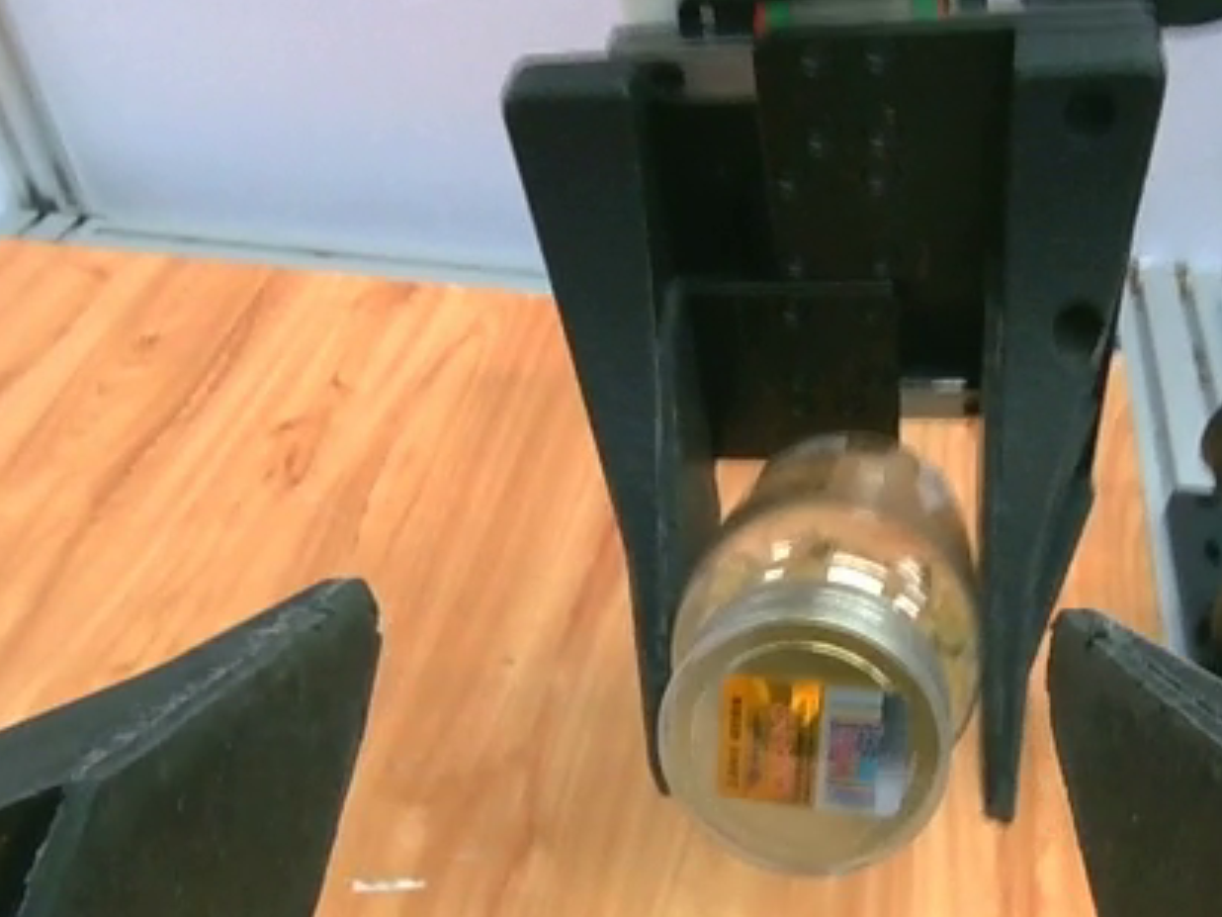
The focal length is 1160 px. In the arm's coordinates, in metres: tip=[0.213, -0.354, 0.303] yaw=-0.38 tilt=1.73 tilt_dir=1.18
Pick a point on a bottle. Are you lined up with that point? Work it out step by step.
Bottle: at (823, 689)
Going straight down, the gripper lands at: (707, 657)
Error right in the picture ≈ 0.015 m
Error up in the picture ≈ -0.005 m
Picture right, in the arm's axes = (cos(yaw), sin(yaw)) = (cos(-0.38), sin(-0.38)) = (0.929, -0.371)
Picture up, in the arm's axes = (-sin(yaw), cos(yaw)) = (0.371, 0.929)
Move = error right * picture right + error up * picture up = 0.015 * (0.929, -0.371) + (-0.005) * (0.371, 0.929) = (0.012, -0.010) m
Goal = tip + move = (0.213, -0.354) + (0.012, -0.010) = (0.225, -0.364) m
Length of the move = sqrt(0.012^2 + (-0.010)^2) = 0.016 m
Lined up (within 0.02 m)? 0.016 < 0.02, so yes
